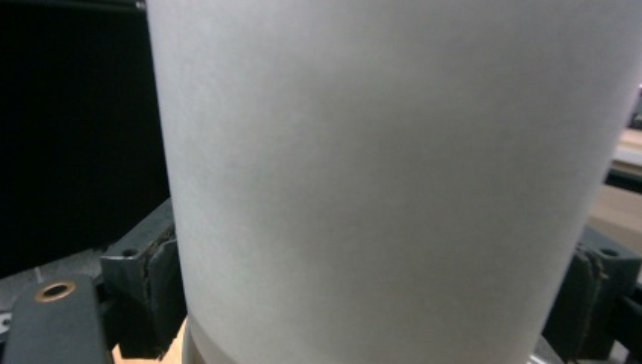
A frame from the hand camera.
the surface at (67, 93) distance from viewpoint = 81 centimetres
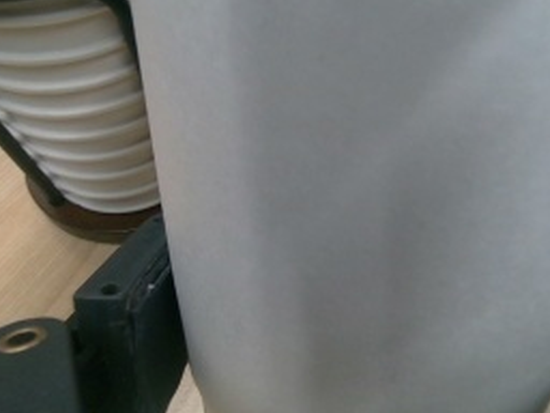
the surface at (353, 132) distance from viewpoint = 4 centimetres
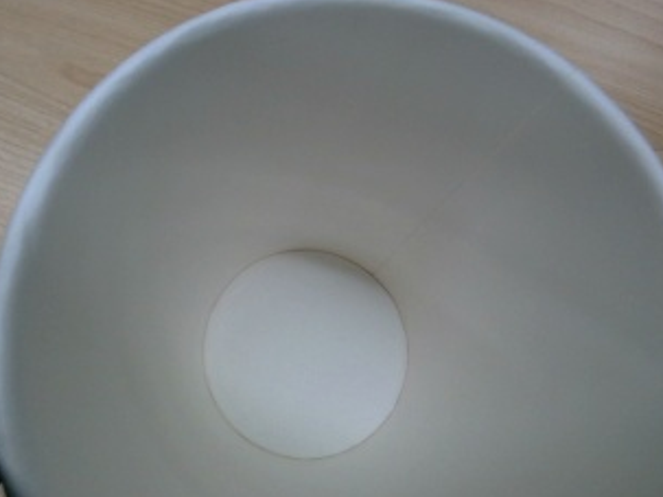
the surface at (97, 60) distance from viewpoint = 18 centimetres
